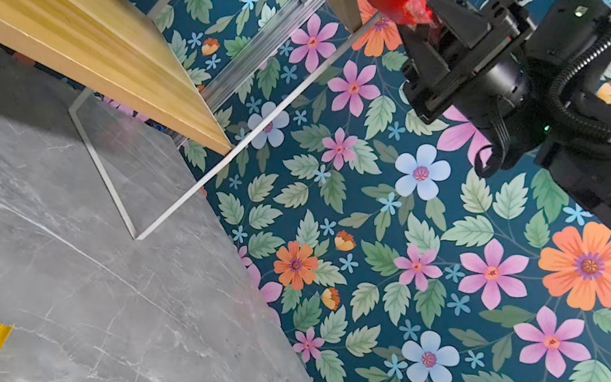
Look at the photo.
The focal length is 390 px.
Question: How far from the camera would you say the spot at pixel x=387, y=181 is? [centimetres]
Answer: 73.8 cm

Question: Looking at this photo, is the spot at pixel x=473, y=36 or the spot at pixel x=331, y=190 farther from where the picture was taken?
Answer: the spot at pixel x=331, y=190

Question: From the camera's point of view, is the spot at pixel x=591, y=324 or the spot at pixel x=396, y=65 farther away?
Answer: the spot at pixel x=396, y=65

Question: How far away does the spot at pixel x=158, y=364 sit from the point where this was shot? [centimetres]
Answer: 35.7 cm

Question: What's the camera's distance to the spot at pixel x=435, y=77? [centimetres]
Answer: 37.3 cm

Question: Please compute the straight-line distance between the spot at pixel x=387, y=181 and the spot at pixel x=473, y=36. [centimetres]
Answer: 39.1 cm

